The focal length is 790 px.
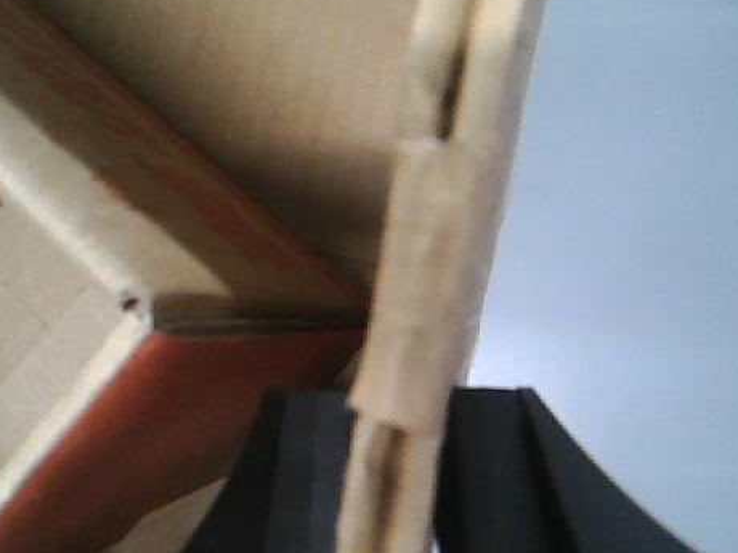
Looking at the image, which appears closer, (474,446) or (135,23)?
(474,446)

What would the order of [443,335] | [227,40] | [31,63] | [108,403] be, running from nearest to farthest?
[443,335] → [108,403] → [31,63] → [227,40]

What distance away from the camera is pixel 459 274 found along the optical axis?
77 mm

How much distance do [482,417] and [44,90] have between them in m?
0.12

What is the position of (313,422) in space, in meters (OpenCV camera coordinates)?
(-0.006, 0.017, 0.091)

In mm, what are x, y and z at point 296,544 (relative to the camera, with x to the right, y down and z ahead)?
(-7, 26, 78)

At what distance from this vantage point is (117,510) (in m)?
0.18

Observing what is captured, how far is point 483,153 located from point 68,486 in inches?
3.82

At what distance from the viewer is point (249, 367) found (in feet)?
0.50

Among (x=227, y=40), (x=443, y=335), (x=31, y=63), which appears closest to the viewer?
(x=443, y=335)

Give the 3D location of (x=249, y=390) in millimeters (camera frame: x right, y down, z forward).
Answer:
(-24, 23, 165)

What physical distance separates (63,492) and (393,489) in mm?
80

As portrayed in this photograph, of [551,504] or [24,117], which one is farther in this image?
[24,117]

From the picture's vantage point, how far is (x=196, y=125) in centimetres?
25.3

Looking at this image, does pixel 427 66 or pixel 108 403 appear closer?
pixel 427 66

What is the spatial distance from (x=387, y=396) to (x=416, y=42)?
3.5 centimetres

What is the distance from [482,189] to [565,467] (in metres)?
0.03

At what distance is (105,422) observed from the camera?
12.0 cm

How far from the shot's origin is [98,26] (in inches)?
10.49

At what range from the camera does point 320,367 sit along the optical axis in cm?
20.0

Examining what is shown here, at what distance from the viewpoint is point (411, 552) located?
7.7cm

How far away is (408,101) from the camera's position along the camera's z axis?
0.08 m

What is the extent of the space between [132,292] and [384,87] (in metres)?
0.14
